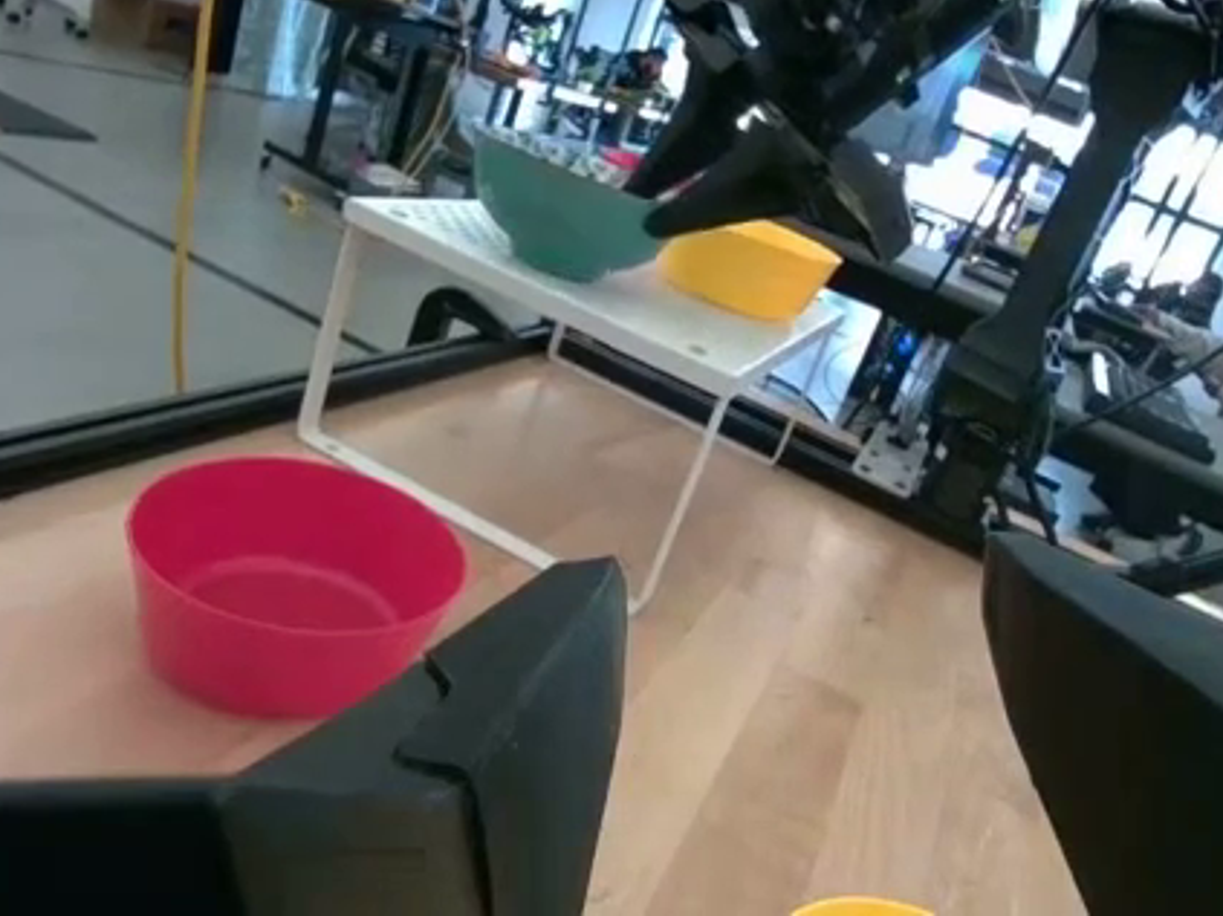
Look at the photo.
- At what distance from the camera does the red bowl located at 302,567 appear? In cm, please. Digits only.
= 39.4
- At what distance from the camera does the yellow bowl located at 750,267 appear? In cm, please. Digits only.
= 53.3
- Could you work out the distance between the yellow bowl located at 750,267 and the red bowl located at 302,567? In cm, please. Digits only.
= 28.1
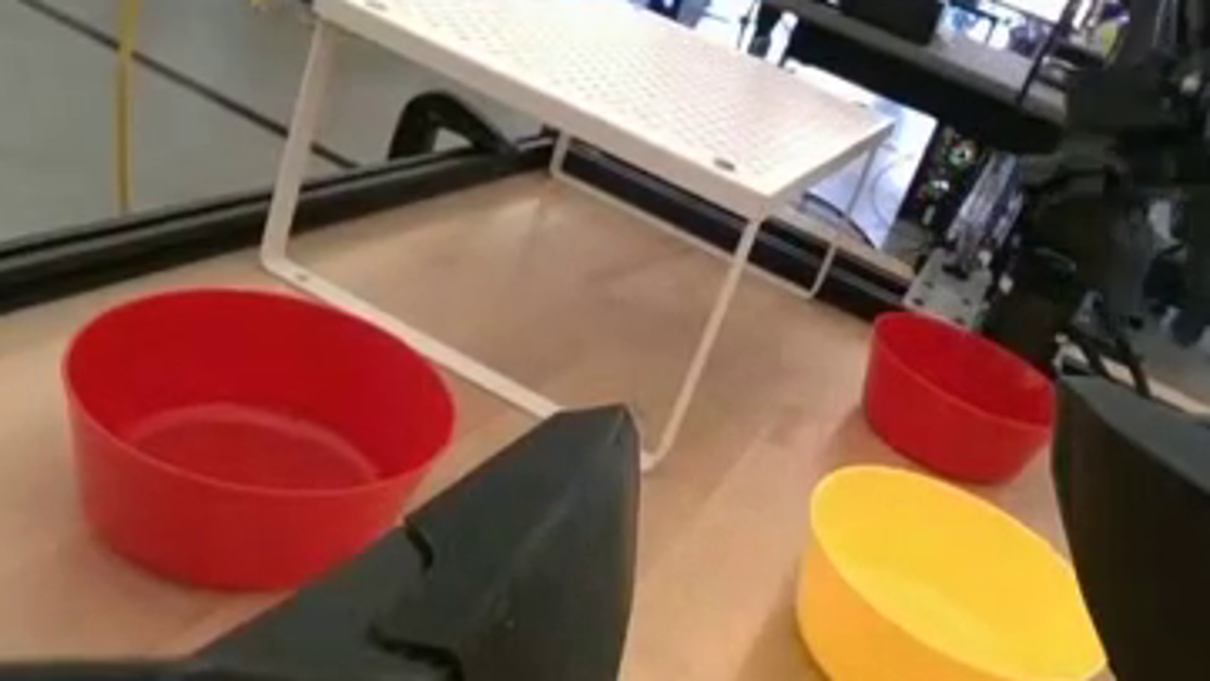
- At what distance from the camera does the yellow bowl located at 933,649 appear? In cm, please. Digits only.
= 34.8
- At what distance from the camera does the red bowl located at 263,417 appear? In cm, please. Digits only.
= 39.4
- Could you work out the distance between the yellow bowl located at 933,649 and the red bowl located at 263,417? In cm, please. Digits only.
= 24.9
